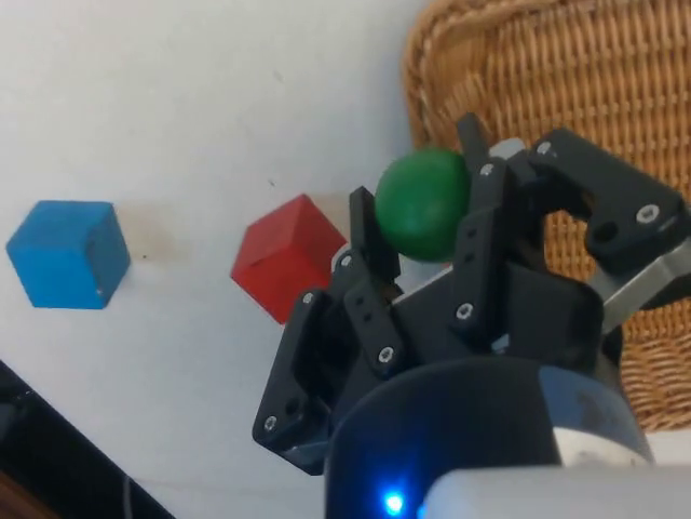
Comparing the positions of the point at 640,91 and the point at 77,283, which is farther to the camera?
the point at 77,283

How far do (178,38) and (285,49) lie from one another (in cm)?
5.7

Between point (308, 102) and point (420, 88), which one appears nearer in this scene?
point (420, 88)

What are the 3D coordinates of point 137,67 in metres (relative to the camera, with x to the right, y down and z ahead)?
(-0.115, -0.112, 0.363)

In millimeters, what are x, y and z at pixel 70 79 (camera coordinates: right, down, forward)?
(-156, -108, 372)

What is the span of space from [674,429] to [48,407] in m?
0.498

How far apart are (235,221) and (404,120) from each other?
0.427ft

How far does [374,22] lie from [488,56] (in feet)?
0.198

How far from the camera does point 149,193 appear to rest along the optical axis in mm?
418

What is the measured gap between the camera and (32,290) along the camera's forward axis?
41.3 cm

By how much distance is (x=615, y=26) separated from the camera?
1.015 ft

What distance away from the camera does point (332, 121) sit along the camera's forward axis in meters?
0.373

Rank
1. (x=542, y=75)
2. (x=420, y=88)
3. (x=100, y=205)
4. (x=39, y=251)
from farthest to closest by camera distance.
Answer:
(x=100, y=205), (x=39, y=251), (x=542, y=75), (x=420, y=88)

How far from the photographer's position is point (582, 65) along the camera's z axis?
1.055 ft

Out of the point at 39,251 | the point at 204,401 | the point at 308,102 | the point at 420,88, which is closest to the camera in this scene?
the point at 420,88

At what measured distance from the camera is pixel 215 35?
1.138 feet

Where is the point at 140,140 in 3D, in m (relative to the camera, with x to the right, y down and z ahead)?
(-0.123, -0.078, 0.393)

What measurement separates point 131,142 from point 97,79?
4.0cm

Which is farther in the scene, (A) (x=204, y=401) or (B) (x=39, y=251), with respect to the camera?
(A) (x=204, y=401)

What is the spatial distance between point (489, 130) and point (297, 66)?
10.8cm

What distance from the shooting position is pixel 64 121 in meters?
0.390

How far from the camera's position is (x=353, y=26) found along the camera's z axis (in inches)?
13.27

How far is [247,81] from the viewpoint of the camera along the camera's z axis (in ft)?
1.188
